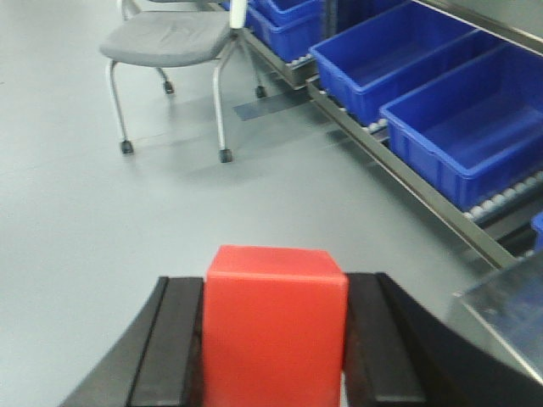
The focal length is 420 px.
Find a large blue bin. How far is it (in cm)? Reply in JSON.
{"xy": [467, 129], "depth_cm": 122.1}
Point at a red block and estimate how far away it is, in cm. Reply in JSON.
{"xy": [276, 301], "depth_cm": 10.1}
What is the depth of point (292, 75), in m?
1.70
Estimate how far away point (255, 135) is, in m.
1.73
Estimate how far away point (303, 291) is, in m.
0.10
